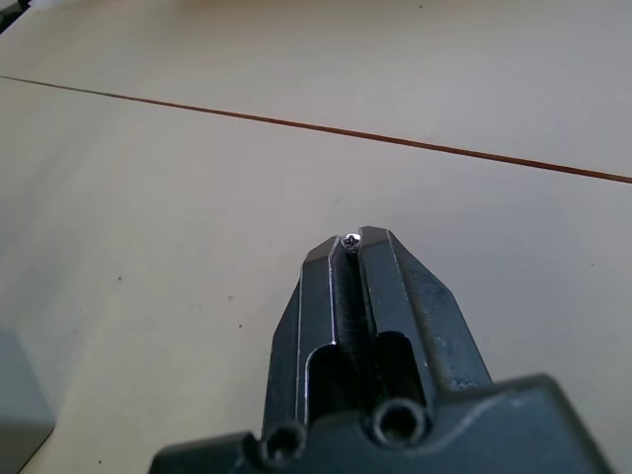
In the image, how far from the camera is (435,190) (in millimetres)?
133

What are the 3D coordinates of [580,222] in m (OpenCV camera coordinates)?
(0.077, -0.003, 0.111)

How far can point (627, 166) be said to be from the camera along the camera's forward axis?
118mm

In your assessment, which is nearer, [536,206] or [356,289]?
[356,289]

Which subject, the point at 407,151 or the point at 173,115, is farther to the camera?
the point at 173,115

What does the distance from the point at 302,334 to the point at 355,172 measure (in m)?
0.094

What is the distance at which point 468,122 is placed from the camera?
0.146 meters

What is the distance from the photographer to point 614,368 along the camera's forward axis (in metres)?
0.088

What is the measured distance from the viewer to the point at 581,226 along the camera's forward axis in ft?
0.362

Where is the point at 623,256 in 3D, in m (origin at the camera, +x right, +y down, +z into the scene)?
(0.083, 0.006, 0.102)

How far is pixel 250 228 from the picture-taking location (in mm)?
152

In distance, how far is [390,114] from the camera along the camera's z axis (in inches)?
6.40

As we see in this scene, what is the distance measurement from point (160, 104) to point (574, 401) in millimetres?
240

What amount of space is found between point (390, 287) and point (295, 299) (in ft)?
0.066

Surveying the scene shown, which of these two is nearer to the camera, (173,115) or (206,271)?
(206,271)

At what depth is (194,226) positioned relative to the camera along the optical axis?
0.534 ft

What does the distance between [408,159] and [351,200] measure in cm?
2.7
